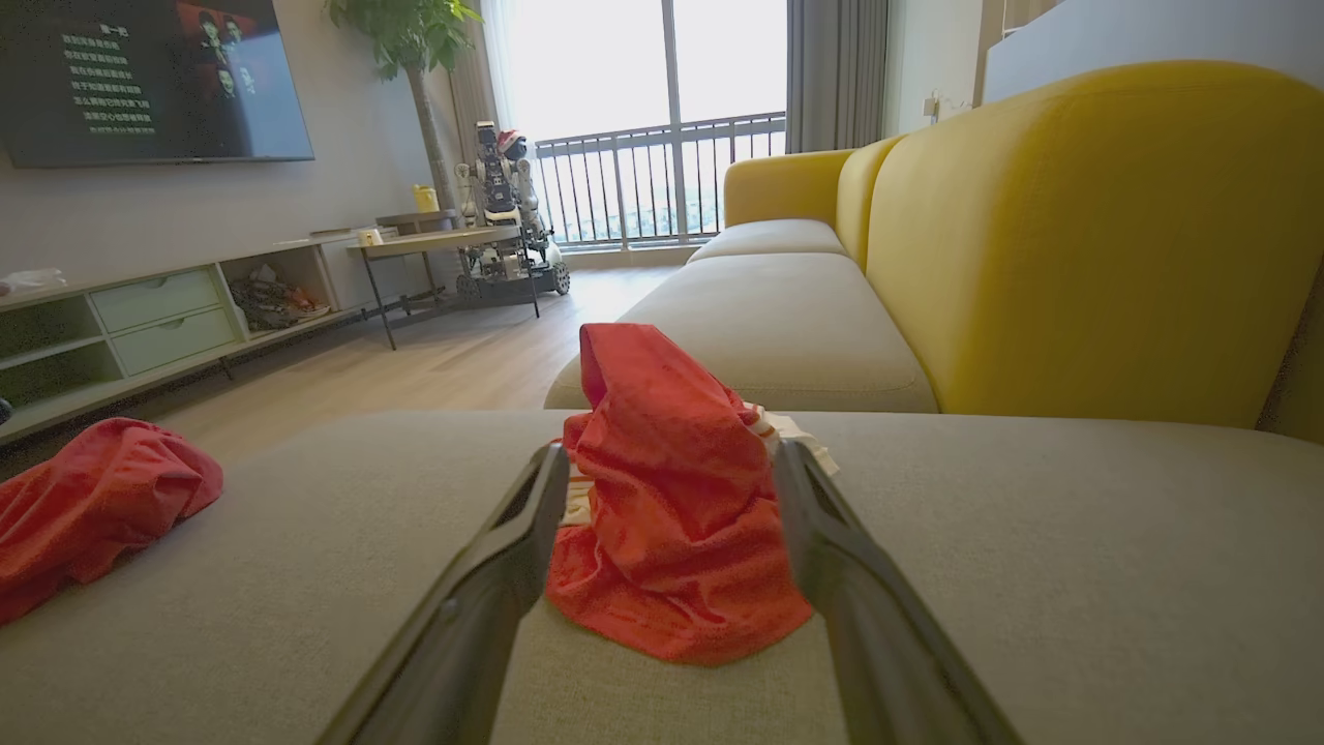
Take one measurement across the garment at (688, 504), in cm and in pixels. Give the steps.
Real size: about 15.0 cm
Edge pixels: (672, 661), (703, 368)
Size in the image = sqrt((703 - 672)^2 + (661 - 368)^2) = 295 px
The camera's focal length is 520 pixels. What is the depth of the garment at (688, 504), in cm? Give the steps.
Distance = focal length * real size / size in the image = 520 * 15.0 / 295 = 26.4 cm
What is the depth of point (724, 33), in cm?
320.4
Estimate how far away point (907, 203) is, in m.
0.945
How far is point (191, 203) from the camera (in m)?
2.065
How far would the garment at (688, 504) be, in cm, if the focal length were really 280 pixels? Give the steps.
Distance = focal length * real size / size in the image = 280 * 15.0 / 295 = 14.2 cm
